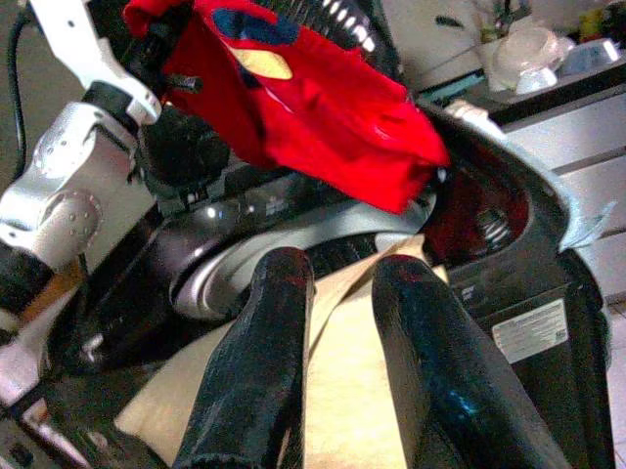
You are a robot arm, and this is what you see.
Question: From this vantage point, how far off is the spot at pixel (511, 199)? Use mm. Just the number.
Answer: 368

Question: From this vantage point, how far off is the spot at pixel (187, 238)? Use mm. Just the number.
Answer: 712

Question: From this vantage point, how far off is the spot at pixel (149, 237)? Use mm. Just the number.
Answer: 681

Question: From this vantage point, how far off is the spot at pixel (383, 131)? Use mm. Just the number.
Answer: 413

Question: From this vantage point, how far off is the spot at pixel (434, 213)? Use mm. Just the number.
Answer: 493

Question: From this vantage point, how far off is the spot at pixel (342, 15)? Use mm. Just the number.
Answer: 566

